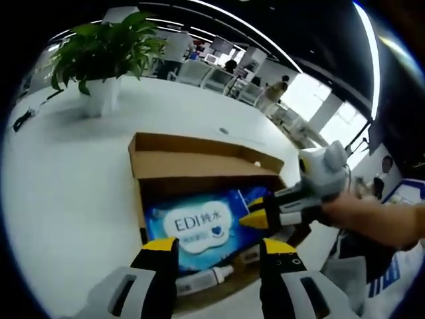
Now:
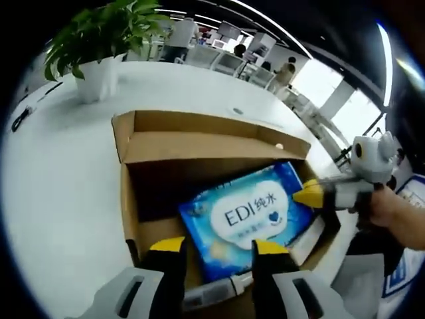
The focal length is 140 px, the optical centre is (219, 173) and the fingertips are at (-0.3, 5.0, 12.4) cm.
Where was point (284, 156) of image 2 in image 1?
[260, 173]
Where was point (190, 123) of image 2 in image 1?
[186, 144]
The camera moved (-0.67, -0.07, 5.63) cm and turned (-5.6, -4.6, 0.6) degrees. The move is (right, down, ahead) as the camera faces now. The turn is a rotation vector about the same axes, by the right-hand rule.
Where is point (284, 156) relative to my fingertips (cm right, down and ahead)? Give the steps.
Match in image 1: (260, 173)
Lens distortion: too large to triangulate
Estimated depth ≈ 21.4 cm
Right of the camera ≈ 10.7 cm
Down from the camera ≈ -2.9 cm
Offset = (right, down, depth) - fingertips = (10.7, -2.9, 21.4) - (-0.3, 5.0, 12.4) = (11.0, -7.9, 9.0) cm
Between the fingers? no
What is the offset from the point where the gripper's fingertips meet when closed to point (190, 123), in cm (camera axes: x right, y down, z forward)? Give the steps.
Match in image 1: (186, 144)
Lens distortion: small
Without the rotation = (186, 144) rotated by (5.6, 4.6, -0.6) degrees = (197, 130)
Disparity in x = 197 - 190 = 7 px, too small to triangulate
Estimated depth ≈ 26.0 cm
Right of the camera ≈ -5.7 cm
Down from the camera ≈ -10.0 cm
Offset = (right, down, depth) - fingertips = (-5.7, -10.0, 26.0) - (-0.3, 5.0, 12.4) = (-5.4, -15.0, 13.6) cm
Between the fingers? no
